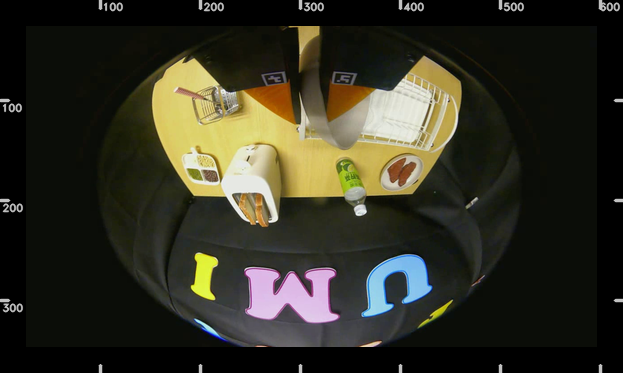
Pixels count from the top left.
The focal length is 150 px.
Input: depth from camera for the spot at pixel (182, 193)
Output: approximately 68.3 centimetres
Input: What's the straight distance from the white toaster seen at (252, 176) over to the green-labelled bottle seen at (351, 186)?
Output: approximately 23.4 centimetres
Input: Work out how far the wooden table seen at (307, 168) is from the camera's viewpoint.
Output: approximately 47.6 centimetres
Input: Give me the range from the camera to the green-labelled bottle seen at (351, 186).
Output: approximately 35.5 centimetres
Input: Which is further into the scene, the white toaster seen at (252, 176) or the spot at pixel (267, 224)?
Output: the spot at pixel (267, 224)
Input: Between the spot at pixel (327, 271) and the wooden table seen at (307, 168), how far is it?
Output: approximately 42.1 centimetres
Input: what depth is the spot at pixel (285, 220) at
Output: approximately 58.8 centimetres
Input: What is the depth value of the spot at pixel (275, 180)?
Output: approximately 39.6 centimetres
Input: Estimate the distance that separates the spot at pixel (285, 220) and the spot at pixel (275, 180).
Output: approximately 27.3 centimetres
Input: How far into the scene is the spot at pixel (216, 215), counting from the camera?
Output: approximately 62.7 centimetres
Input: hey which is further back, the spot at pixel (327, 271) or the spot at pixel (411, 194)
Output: the spot at pixel (411, 194)
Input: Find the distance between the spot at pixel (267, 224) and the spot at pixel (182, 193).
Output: approximately 77.2 centimetres
